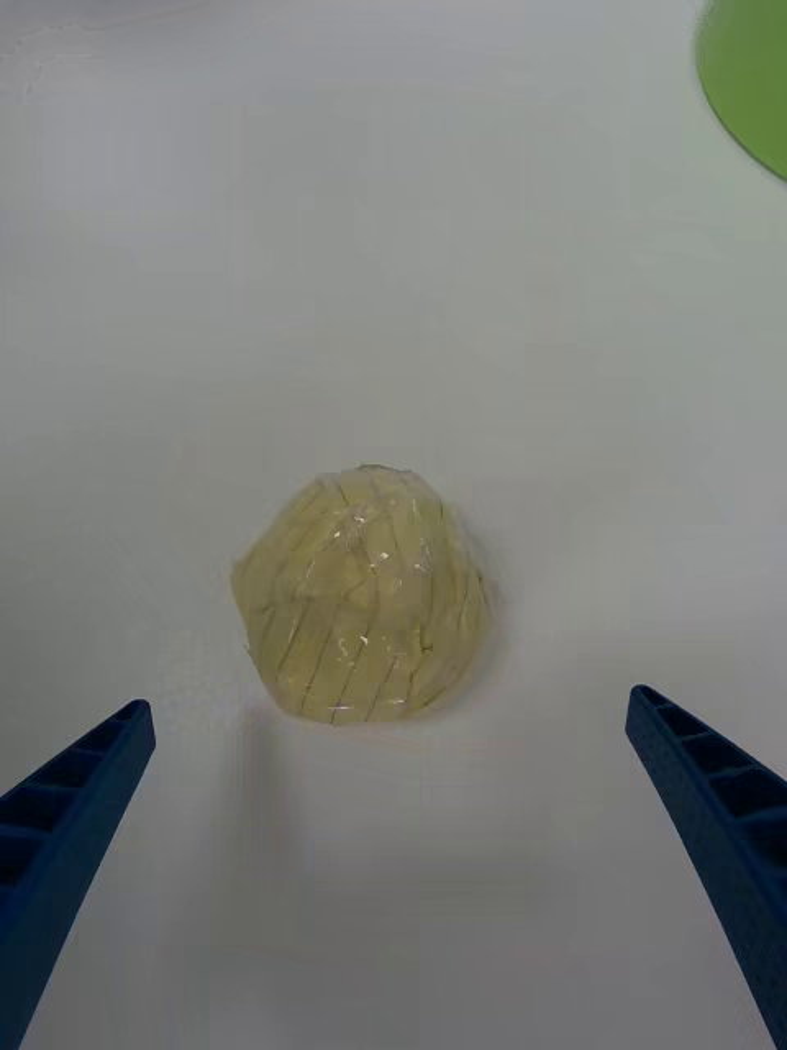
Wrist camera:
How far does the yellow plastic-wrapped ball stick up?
around 63 mm
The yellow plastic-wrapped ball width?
around 59 mm
